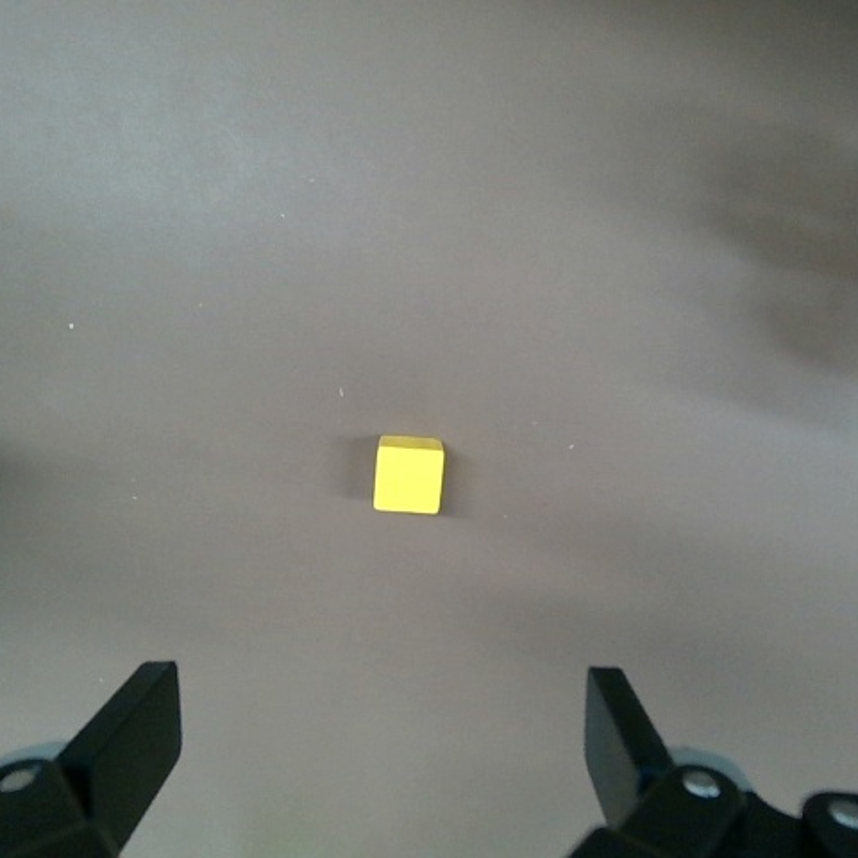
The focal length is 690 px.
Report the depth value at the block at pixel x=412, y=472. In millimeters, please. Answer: 524 millimeters.
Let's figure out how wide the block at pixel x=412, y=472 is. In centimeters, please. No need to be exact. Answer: 5 centimeters.
